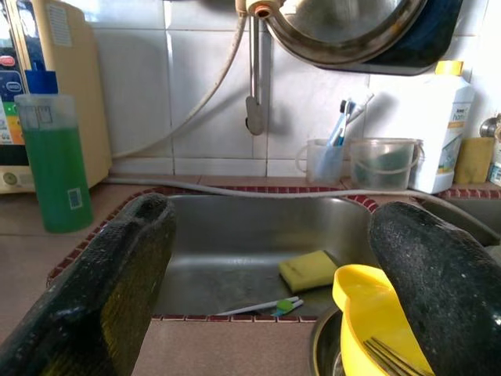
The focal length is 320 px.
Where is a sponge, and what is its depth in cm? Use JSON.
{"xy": [310, 270], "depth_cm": 56.4}
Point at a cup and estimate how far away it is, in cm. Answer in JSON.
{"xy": [324, 160], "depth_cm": 58.5}
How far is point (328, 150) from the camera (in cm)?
57.8
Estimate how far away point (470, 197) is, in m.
0.589
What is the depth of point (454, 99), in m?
0.519
